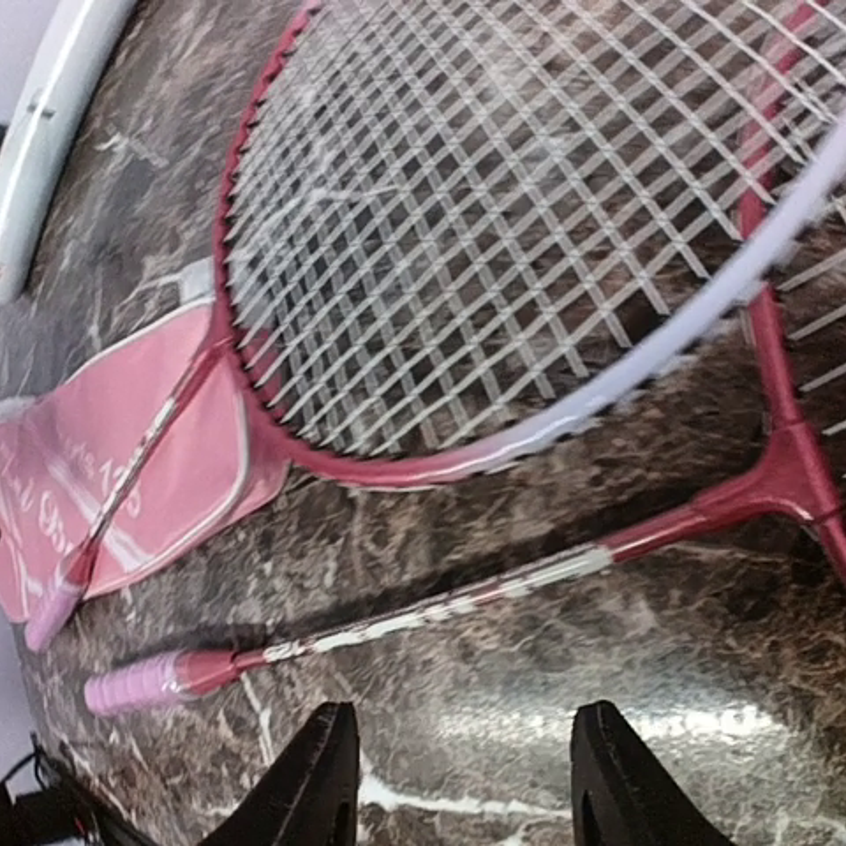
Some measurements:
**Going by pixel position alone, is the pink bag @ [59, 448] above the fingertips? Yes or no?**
Yes.

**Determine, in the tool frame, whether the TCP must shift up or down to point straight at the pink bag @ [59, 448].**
It's down.

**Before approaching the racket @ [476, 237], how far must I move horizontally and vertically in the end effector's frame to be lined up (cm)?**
Shift 0.3 cm right and 6.4 cm up.

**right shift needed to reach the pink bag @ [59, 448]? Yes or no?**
no

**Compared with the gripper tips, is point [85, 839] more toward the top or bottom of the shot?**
Point [85, 839] is nearer the bottom of the shot than the gripper tips.

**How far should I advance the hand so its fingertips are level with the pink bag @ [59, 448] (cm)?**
The pink bag @ [59, 448] is 23.4 cm ahead.

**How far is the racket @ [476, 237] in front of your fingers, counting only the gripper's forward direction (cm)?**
Still 10.8 cm.

